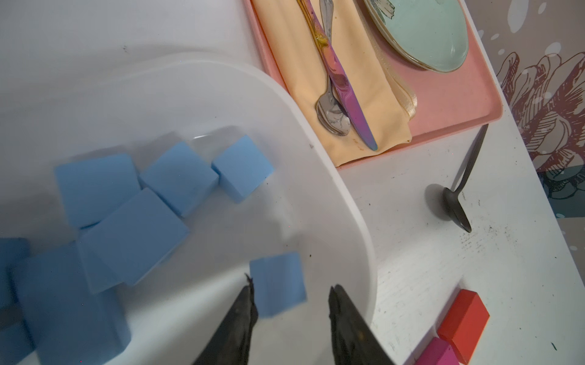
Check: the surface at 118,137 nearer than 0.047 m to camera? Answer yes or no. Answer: No
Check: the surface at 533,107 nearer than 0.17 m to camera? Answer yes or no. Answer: No
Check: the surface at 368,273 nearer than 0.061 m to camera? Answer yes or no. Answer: No
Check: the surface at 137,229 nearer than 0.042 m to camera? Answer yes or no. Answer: No
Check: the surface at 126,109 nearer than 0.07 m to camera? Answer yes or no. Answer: No
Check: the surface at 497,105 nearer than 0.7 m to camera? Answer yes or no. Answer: Yes
